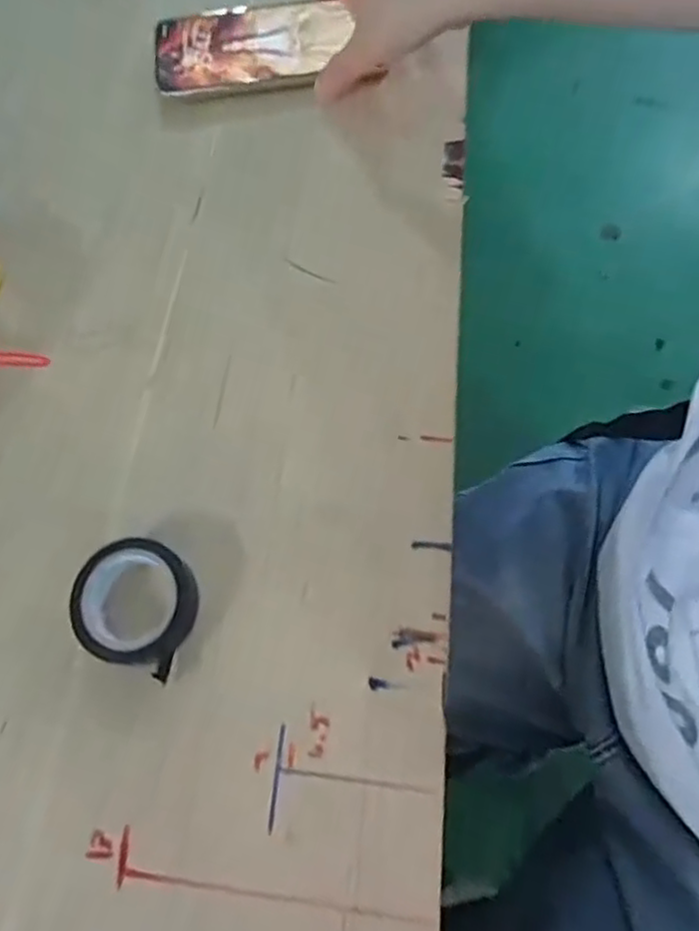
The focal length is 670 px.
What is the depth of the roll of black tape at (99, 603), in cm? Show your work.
Endpoints: (162, 543), (104, 662)
Real span: about 6.3 cm
Apparent span = sqrt((162 - 104)^2 + (662 - 543)^2) = 132 px
Distance = focal length * real span / apparent span = 670 * 6.3 / 132 = 32.0 cm
